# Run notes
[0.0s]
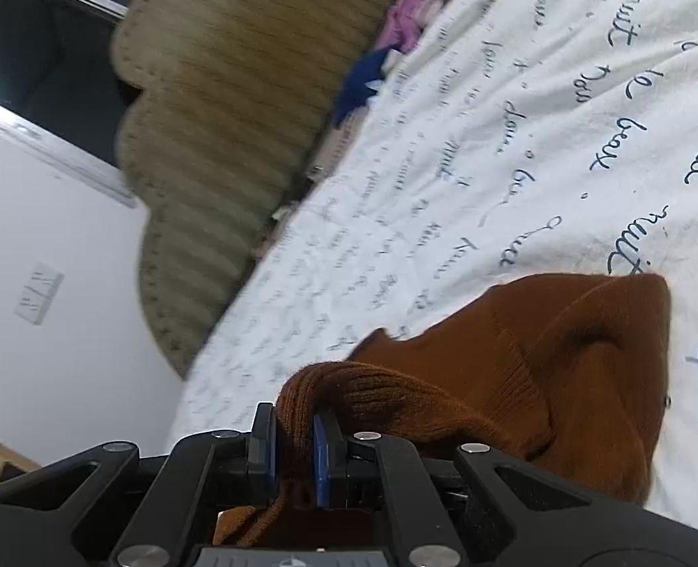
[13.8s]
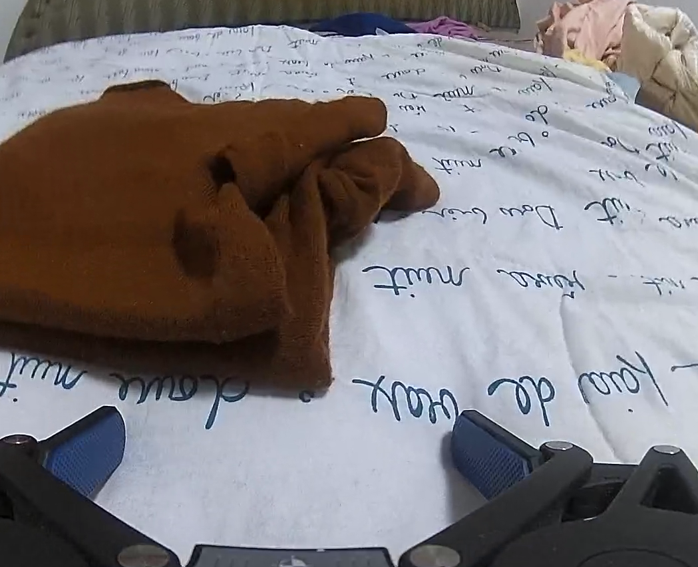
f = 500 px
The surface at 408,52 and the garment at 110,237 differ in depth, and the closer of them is the garment at 110,237.
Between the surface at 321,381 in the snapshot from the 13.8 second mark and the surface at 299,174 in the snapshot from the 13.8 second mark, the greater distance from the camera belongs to the surface at 299,174 in the snapshot from the 13.8 second mark.
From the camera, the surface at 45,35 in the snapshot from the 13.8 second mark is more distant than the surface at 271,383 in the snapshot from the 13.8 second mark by 83.0 centimetres.
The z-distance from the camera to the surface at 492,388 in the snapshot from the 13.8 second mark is 16.1 centimetres.
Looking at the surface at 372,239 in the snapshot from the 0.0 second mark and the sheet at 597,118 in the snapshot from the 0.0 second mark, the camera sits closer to the sheet at 597,118 in the snapshot from the 0.0 second mark.
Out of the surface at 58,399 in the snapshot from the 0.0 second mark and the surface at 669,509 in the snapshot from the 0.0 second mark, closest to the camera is the surface at 669,509 in the snapshot from the 0.0 second mark.
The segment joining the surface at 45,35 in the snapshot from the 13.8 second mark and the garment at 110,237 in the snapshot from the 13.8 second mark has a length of 123.6 centimetres.
